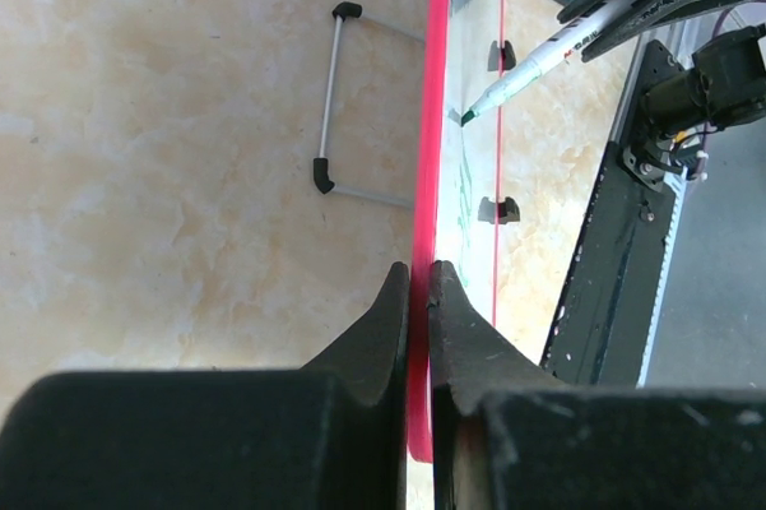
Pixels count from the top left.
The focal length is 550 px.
Fingertips to the marker located at 584,26: how far?

11.7 cm

